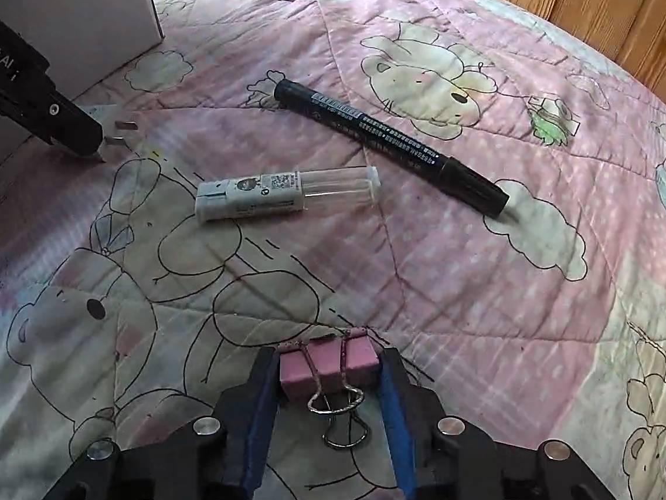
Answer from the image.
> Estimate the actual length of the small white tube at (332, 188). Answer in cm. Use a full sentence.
In the real world, the longest dimension of the small white tube at (332, 188) is about 8.0 centimetres.
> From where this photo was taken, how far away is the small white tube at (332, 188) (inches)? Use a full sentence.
From where the picture was taken, the small white tube at (332, 188) is about 6.1 inches away.
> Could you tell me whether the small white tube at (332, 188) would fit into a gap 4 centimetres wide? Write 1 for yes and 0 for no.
1
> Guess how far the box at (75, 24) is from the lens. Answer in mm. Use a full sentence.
The estimated depth of the box at (75, 24) from the camera is 159 millimetres.
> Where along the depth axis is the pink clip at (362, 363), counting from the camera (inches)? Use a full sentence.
The pink clip at (362, 363) is at a depth of 4.4 inches.
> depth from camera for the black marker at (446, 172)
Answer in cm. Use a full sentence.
The range from the camera to the black marker at (446, 172) is 15.3 centimetres.
